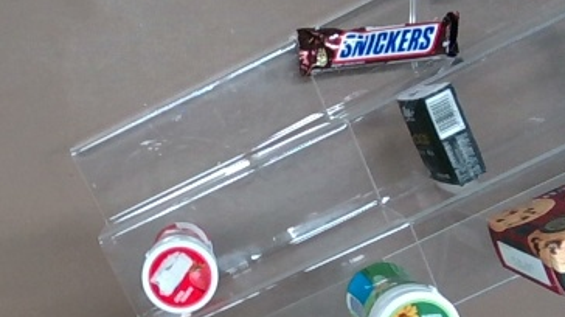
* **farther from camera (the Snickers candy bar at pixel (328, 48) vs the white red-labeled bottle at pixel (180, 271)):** The Snickers candy bar
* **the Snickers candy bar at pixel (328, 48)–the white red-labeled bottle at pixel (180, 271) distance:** 22.8 centimetres
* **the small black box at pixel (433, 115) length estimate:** 7.8 centimetres
